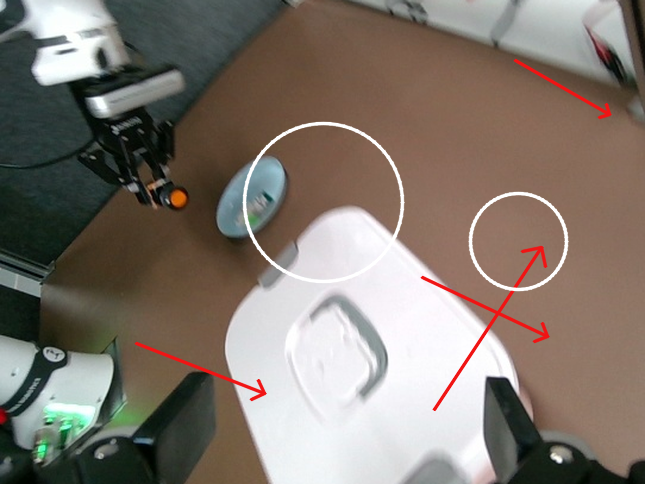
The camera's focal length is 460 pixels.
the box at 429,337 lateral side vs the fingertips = right
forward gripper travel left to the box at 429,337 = 228 millimeters
